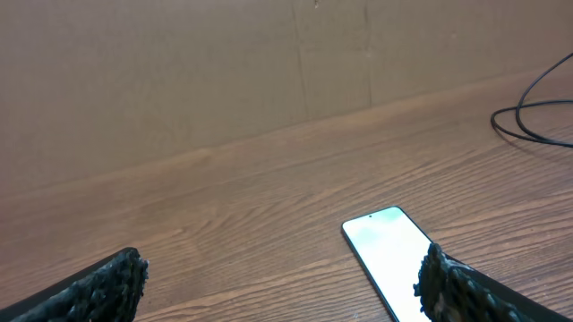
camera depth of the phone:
0.301m
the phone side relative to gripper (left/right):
Right
